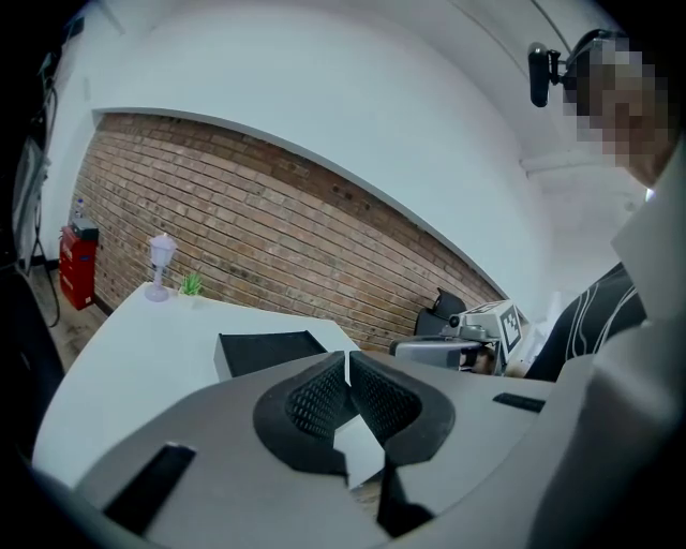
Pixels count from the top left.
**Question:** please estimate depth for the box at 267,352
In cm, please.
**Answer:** Looks like 30.2 centimetres.

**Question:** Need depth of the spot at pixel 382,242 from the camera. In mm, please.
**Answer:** Estimated at 865 millimetres.

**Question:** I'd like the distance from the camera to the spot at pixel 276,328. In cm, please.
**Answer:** Roughly 50.9 centimetres from the viewpoint.

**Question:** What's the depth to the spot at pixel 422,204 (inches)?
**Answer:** 29.0 inches, roughly.

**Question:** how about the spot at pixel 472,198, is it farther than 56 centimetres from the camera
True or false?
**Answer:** true

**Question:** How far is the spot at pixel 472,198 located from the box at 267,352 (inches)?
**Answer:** Around 49.5 inches.

